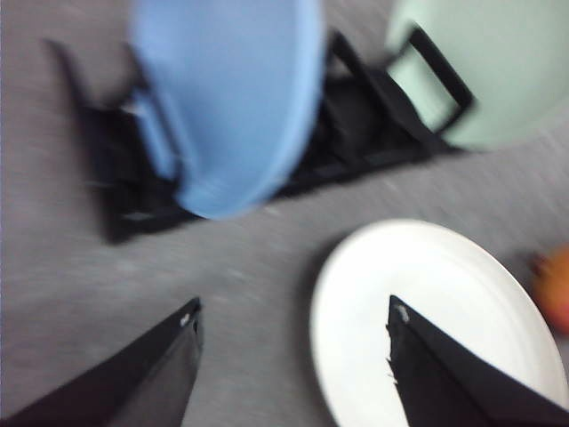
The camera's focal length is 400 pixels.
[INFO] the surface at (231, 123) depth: 12 inches
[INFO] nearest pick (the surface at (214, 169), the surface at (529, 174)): The surface at (214, 169)
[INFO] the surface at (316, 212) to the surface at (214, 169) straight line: 4 inches
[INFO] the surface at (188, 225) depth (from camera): 13 inches
